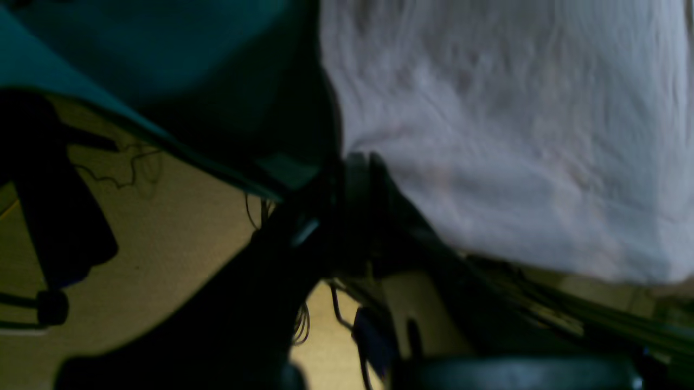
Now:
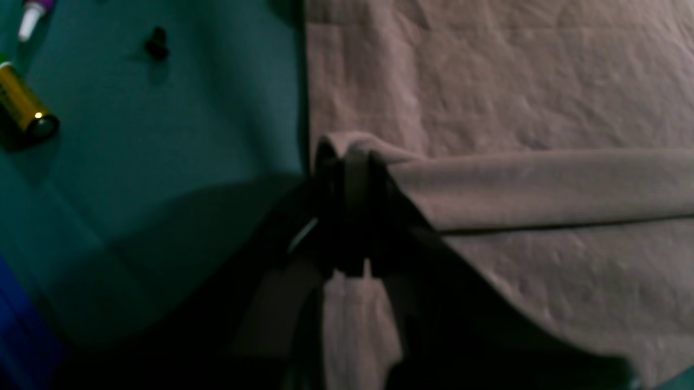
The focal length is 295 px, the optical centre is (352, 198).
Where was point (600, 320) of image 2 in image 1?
out of view
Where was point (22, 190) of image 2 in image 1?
out of view
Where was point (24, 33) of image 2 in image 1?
out of view
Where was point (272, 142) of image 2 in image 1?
out of view
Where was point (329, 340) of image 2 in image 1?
out of view
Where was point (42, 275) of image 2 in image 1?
out of view
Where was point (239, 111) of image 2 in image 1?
out of view
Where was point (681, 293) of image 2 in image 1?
out of view
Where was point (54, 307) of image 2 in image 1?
out of view
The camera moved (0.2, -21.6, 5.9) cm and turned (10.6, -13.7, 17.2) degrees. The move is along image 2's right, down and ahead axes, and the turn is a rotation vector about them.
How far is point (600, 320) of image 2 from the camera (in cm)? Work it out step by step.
Match in image 1: out of view, so can't triangulate
Depth ≈ 14.0 cm
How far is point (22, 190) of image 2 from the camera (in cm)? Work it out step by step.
Match in image 1: out of view, so can't triangulate
Depth ≈ 11.8 cm
